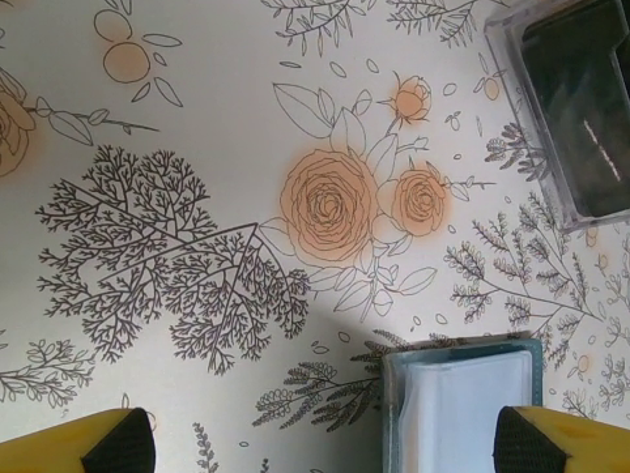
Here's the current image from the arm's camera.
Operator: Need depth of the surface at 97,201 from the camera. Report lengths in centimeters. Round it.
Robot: 14cm
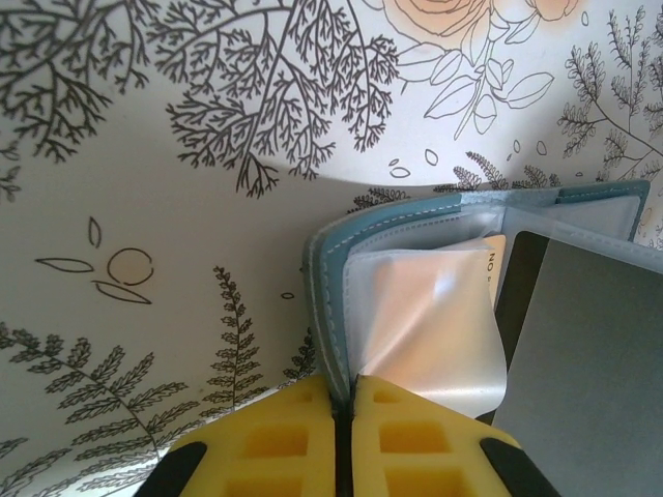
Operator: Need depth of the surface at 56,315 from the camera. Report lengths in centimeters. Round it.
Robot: 7cm
